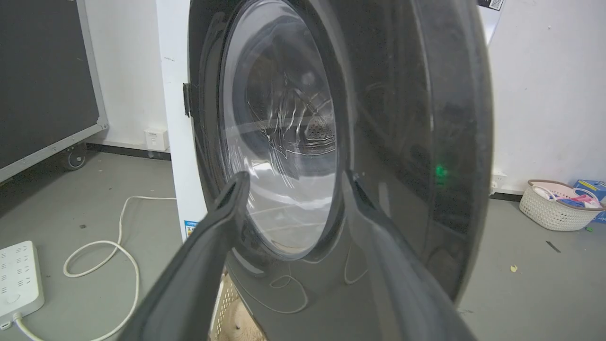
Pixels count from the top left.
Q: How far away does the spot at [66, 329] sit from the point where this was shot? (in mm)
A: approx. 468 mm
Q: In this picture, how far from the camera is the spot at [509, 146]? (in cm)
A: approx. 105.9 cm
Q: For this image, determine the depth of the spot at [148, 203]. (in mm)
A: approx. 861 mm
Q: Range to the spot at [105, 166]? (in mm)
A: approx. 1049 mm
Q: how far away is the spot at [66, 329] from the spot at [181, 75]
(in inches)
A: approx. 23.8 in
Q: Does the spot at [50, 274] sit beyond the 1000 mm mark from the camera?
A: no
